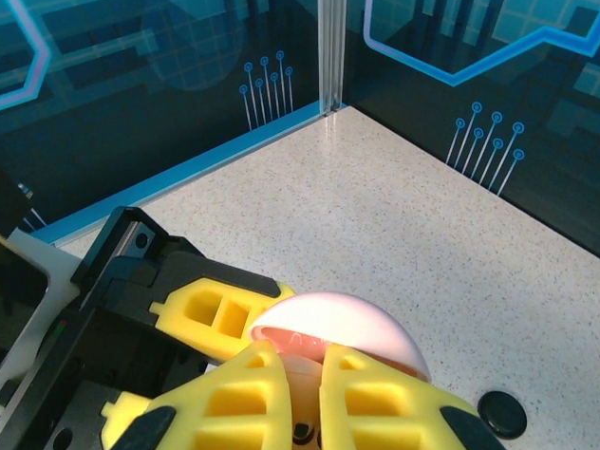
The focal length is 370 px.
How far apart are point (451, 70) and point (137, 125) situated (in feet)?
1.771

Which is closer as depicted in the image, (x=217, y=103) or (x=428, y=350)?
(x=428, y=350)

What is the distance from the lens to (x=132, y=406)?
0.100 meters

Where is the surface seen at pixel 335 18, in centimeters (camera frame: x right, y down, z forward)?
(7.1, -41.0, 73.7)

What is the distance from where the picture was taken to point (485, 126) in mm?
601

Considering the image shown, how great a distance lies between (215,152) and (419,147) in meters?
0.411

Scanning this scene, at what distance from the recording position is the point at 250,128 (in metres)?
0.805

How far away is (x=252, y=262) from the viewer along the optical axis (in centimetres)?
56.7

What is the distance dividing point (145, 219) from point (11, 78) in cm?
52.7

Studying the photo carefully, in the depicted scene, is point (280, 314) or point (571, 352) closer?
point (280, 314)

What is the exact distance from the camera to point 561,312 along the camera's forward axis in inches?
19.30

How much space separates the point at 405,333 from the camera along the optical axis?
0.301 ft

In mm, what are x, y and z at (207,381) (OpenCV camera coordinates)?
(-18, 31, 72)

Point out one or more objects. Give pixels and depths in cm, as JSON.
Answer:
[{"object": "post", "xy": [329, 53], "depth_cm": 78.6}]

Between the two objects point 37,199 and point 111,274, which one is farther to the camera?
point 37,199

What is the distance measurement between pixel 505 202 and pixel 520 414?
352 mm

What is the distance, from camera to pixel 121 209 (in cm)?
14.2

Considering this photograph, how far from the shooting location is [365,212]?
2.053 ft
